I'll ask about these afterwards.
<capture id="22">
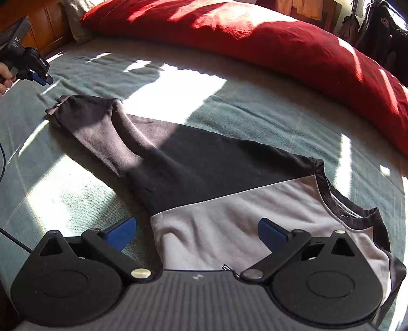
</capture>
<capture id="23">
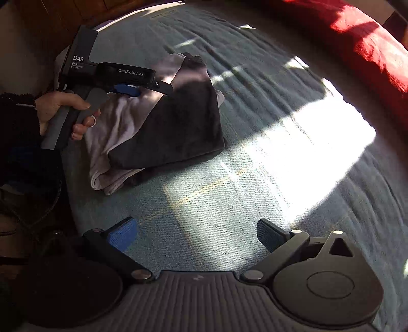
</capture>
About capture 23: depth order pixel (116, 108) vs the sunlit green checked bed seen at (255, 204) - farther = Pixel (116, 108)
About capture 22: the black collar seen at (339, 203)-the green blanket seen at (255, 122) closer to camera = The black collar
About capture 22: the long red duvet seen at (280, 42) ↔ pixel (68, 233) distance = 62.9 cm
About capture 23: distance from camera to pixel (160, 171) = 30.7 cm
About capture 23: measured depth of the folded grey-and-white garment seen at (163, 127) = 30.3 cm
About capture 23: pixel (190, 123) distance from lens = 30.0 cm
